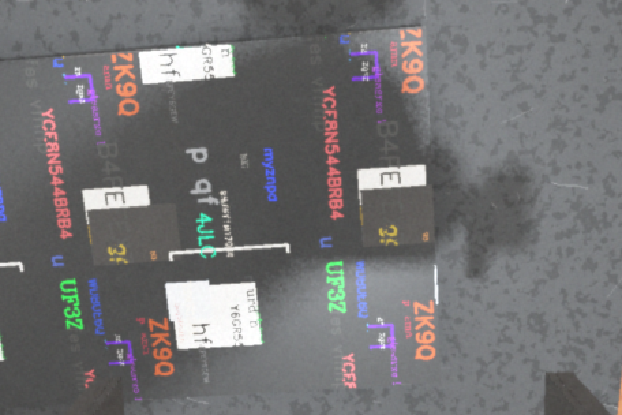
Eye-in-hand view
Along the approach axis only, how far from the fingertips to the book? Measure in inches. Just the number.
3.2
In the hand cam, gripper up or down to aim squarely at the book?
up
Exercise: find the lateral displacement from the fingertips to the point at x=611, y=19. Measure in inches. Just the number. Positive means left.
-4.1
